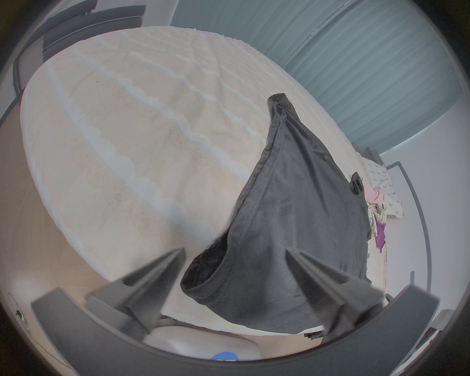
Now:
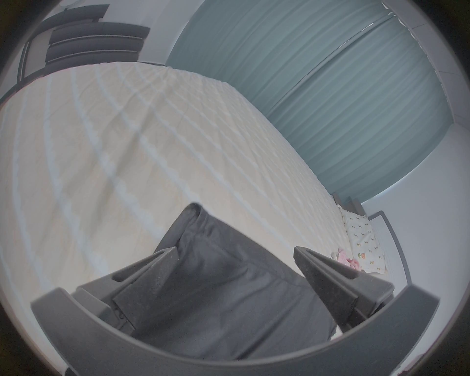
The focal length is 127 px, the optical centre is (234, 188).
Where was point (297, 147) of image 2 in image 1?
[314, 98]
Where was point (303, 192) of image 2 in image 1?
[327, 127]
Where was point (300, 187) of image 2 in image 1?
[325, 123]
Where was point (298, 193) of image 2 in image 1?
[324, 125]
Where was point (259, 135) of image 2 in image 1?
[284, 80]
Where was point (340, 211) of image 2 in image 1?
[360, 158]
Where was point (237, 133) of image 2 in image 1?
[270, 75]
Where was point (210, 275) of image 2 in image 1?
[292, 139]
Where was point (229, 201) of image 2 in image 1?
hidden
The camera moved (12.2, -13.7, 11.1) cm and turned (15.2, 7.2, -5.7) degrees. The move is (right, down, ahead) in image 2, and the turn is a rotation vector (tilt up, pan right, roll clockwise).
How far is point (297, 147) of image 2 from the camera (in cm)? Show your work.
In image 1: (314, 98)
Lens distortion: too large to triangulate
Depth by eye ≈ 130.8 cm
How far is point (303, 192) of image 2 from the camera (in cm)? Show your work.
In image 1: (327, 127)
Lens distortion: too large to triangulate
Depth by eye ≈ 56.2 cm
